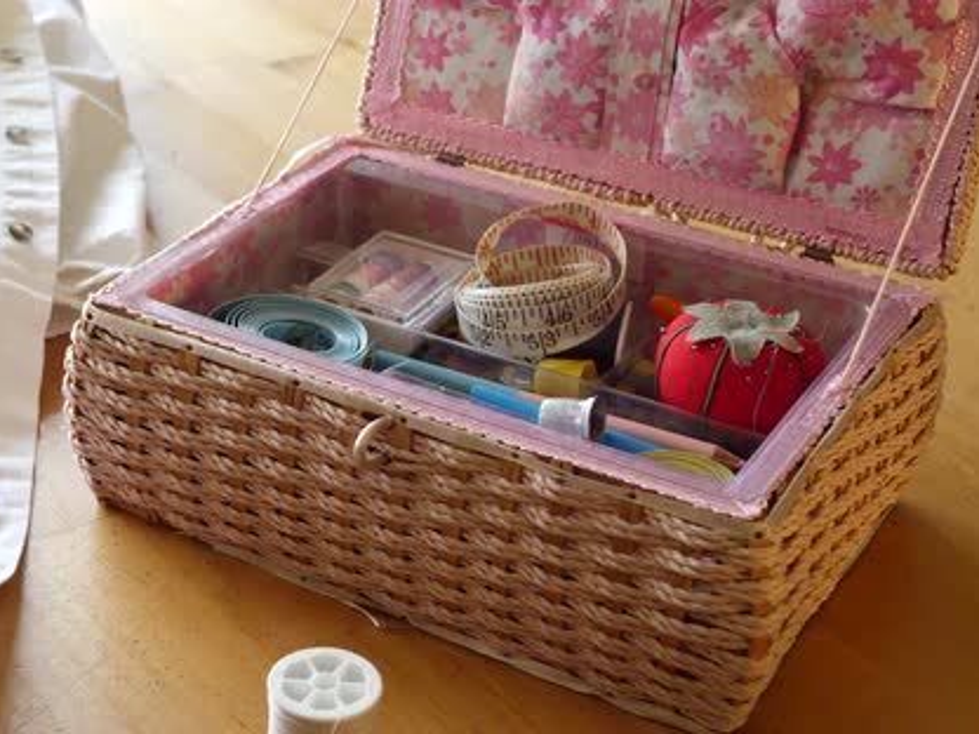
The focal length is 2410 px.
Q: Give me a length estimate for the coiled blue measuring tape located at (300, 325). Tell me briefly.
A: Somewhere around 0.066 m.
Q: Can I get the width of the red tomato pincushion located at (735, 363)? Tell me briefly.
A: Around 0.065 m across.
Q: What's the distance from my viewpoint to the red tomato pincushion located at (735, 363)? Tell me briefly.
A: I'd say 0.944 m.
